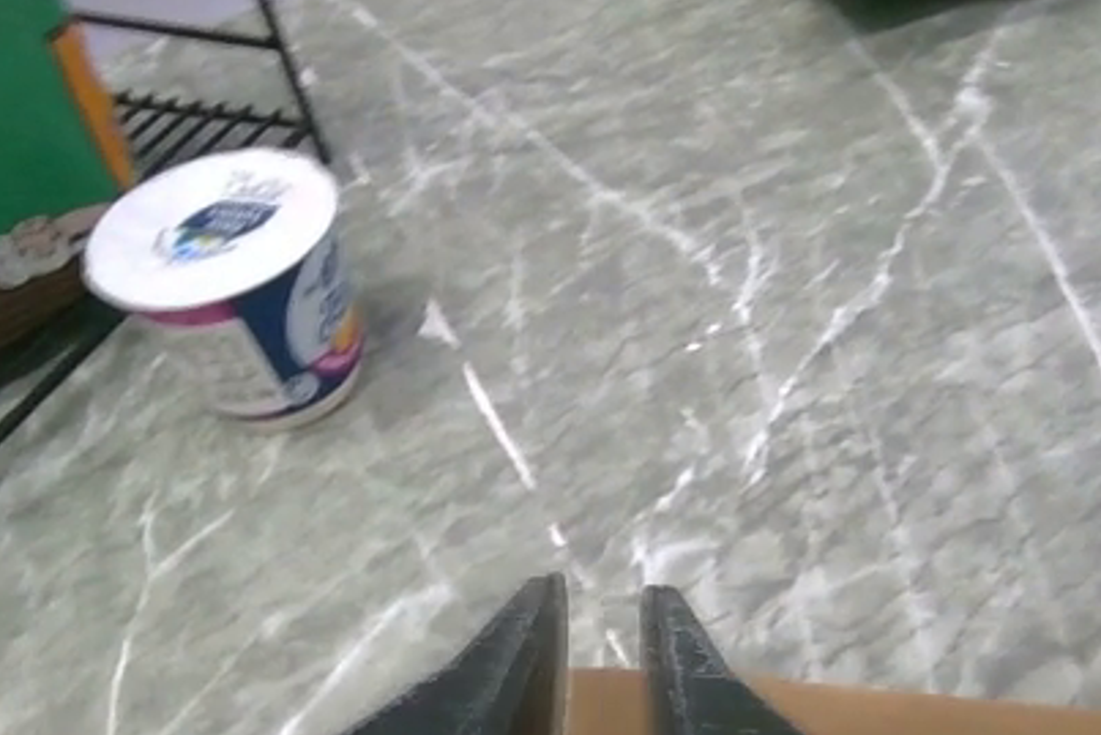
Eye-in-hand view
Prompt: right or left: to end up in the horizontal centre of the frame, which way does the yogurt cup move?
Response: Right

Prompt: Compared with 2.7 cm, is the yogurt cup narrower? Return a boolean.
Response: False

